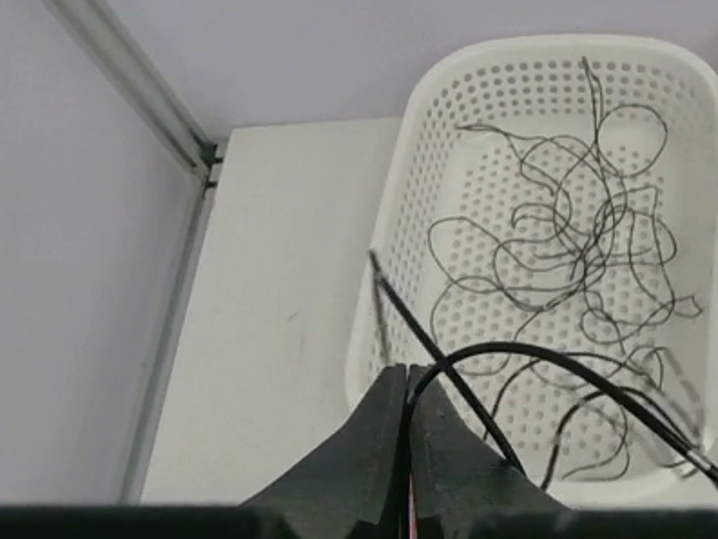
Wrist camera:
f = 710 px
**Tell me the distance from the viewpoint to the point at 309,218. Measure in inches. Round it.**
26

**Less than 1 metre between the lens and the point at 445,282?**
Yes

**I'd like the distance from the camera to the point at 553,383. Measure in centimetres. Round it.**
51

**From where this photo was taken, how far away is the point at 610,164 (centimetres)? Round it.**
58

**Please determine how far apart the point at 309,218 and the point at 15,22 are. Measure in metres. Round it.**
0.27

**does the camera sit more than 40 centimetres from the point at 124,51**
Yes

